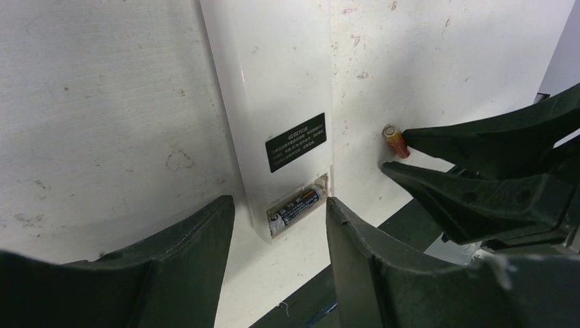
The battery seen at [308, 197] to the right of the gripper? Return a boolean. true
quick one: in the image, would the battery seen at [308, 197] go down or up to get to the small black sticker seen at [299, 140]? up
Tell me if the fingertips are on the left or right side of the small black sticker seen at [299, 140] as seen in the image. left
